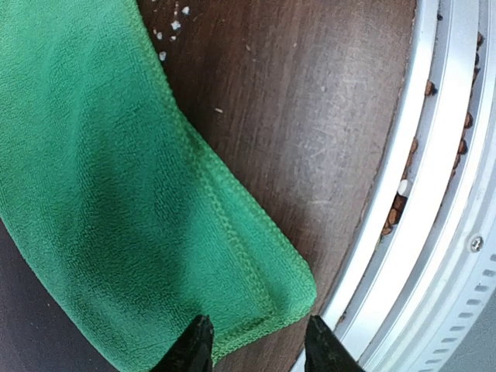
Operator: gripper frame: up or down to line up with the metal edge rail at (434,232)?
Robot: up
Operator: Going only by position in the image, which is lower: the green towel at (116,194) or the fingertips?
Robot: the fingertips
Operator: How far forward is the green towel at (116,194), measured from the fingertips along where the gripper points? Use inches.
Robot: roughly 1.3in
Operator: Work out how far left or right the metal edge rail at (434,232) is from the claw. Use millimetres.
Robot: 92mm right
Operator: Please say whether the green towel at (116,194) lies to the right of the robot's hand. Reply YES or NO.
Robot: NO
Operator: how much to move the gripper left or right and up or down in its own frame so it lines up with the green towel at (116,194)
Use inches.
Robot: 2.5in left, then 1.7in up
